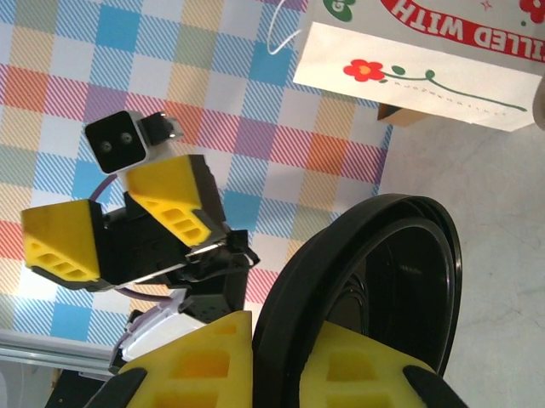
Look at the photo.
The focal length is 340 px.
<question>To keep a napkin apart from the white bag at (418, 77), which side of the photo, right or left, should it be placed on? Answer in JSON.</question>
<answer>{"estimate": "left"}</answer>
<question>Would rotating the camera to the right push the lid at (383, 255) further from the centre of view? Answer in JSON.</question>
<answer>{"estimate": "no"}</answer>
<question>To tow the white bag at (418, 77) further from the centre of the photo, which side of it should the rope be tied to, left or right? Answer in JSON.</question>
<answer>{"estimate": "right"}</answer>
